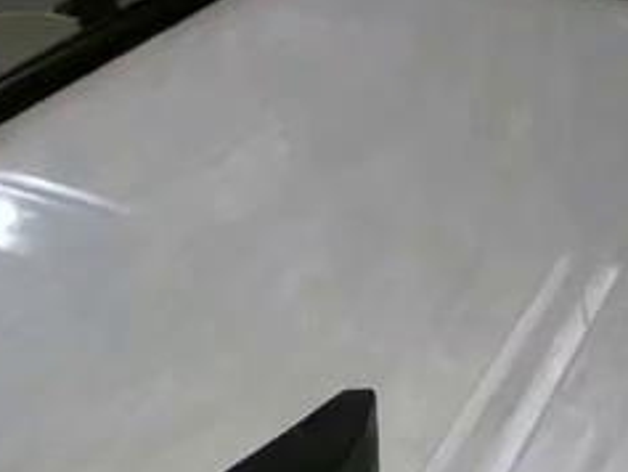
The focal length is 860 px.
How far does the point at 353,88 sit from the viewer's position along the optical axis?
553 millimetres

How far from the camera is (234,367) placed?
0.36 meters

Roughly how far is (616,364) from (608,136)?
0.589 ft

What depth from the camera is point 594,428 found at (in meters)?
0.31

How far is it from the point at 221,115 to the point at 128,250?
13.5 centimetres

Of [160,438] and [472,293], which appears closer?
[160,438]

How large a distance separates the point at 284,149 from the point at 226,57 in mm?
137

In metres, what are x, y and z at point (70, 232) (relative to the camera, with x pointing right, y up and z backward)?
(-0.122, 0.001, -0.462)

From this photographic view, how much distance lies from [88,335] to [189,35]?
1.030 ft

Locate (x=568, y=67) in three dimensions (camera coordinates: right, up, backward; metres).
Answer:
(0.164, 0.108, -0.542)

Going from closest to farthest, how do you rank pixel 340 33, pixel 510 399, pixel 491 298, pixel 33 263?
pixel 510 399 < pixel 491 298 < pixel 33 263 < pixel 340 33

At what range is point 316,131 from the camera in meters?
0.52

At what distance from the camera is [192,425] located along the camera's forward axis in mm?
341

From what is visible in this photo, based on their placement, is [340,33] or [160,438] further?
[340,33]

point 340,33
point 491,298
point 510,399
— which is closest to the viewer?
point 510,399

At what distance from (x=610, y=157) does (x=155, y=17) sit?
0.36 m

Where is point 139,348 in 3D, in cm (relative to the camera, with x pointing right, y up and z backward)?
(-7.4, -4.9, -38.2)

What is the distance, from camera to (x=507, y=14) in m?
0.62

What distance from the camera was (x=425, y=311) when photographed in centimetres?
37.5

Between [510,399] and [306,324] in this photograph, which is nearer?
[510,399]

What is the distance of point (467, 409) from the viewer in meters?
0.33

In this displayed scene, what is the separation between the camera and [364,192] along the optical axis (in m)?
0.46

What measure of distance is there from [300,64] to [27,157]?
7.11 inches
